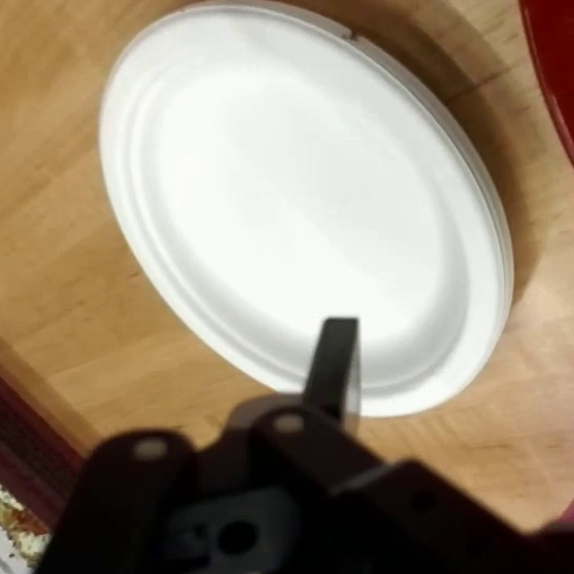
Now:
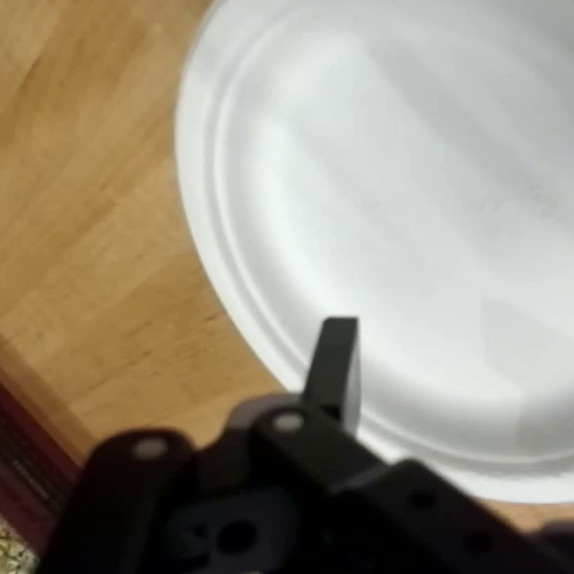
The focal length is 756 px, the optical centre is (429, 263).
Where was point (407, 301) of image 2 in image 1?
[284, 268]
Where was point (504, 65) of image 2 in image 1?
[339, 108]
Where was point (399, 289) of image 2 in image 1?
[278, 259]
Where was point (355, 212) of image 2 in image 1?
[242, 201]
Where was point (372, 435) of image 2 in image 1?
[262, 369]
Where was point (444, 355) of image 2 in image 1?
[313, 309]
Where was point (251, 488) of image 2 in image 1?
on the gripper
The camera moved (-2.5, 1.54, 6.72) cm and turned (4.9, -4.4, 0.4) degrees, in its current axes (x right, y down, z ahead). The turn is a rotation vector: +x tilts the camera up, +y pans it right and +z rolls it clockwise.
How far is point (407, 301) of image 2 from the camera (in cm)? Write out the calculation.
In image 1: (284, 268)
Lens distortion: small
Corrected for the turn = (284, 268) rotated by (-4.9, 4.4, -0.4) degrees = (343, 333)
Parallax in x = 343 - 407 = -64 px
Pixels from centre = 343 - 429 = -86 px
Depth = (focal length * move right - pixels from centre * move ahead) / parallax = (756 * (-2.5) - (-86) * 6.72) / (-64) = (-1890 - (-577.92)) / (-64) = -1312.08 / (-64) = 20.5 cm
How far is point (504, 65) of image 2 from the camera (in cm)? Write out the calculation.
In image 1: (339, 108)
Lens distortion: small
Corrected for the turn = (339, 108) rotated by (-4.9, 4.4, -0.4) degrees = (397, 176)
Parallax in y = 176 - 65 = 111 px
Pixels from centre = 176 - 263 = -87 px
Depth = (focal length * move down - pixels from centre * move ahead) / parallax = (756 * 1.54 - (-87) * 6.72) / 111 = (1164.24 - (-584.64)) / 111 = 1748.88 / 111 = 15.8 cm
